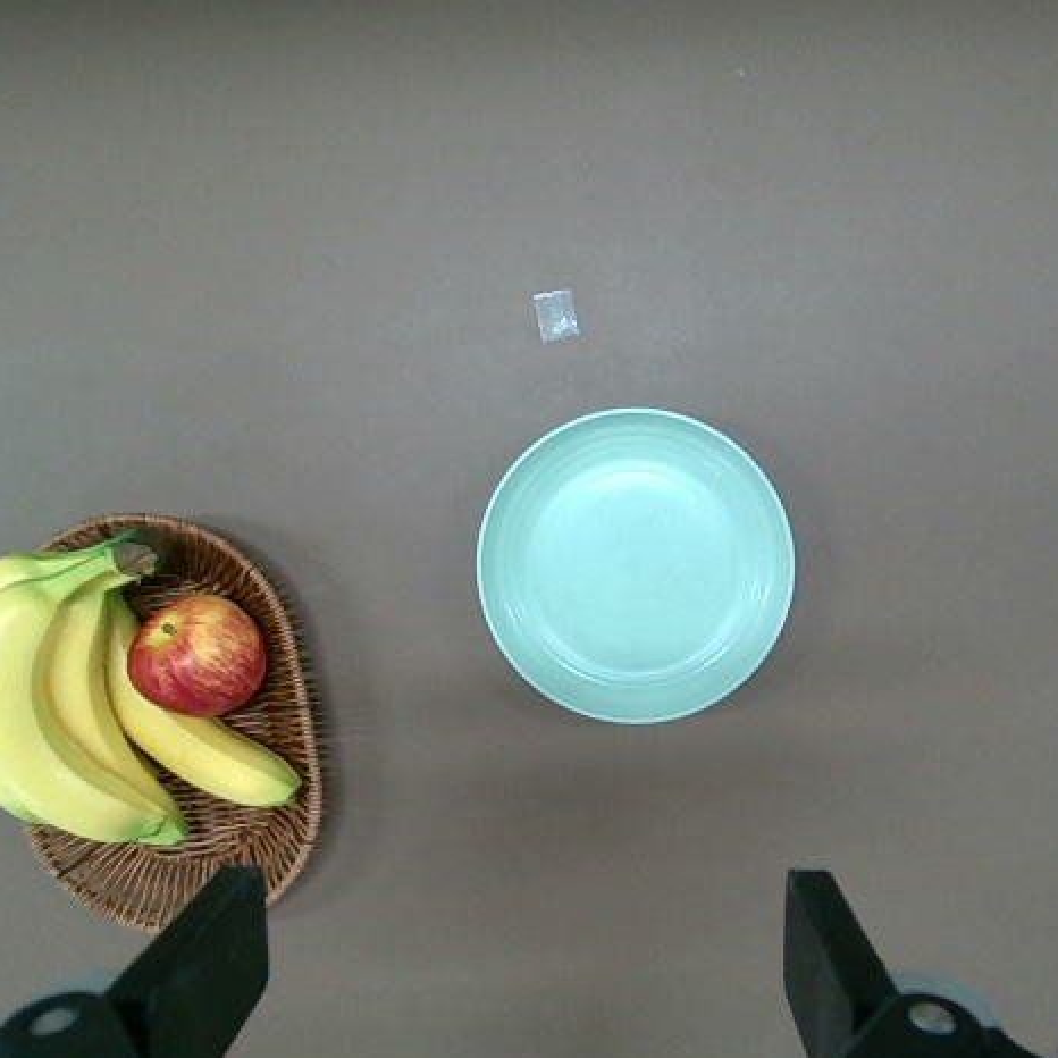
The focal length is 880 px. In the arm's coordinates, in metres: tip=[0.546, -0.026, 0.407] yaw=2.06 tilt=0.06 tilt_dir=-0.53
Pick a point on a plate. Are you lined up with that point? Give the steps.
Plate: at (634, 550)
Where the gripper would land: (602, 574)
Error right in the image ≈ 0.021 m
Error up in the image ≈ 0.015 m
Image right, in the arm's axes = (cos(yaw), sin(yaw)) = (cos(2.06), sin(2.06)) = (-0.470, 0.883)
Image up, in the arm's axes = (-sin(yaw), cos(yaw)) = (-0.883, -0.470)
Move = error right × image right + error up × image up = 0.021 × (-0.470, 0.883) + 0.015 × (-0.883, -0.470) = (-0.023, 0.011) m
Target = tip + move = (0.546, -0.026) + (-0.023, 0.011) = (0.523, -0.015) m
Distance to move = √((-0.023)² + 0.011²) = 0.025 m
Lined up (within 0.02 m)? 0.025 ≥ 0.02, so no
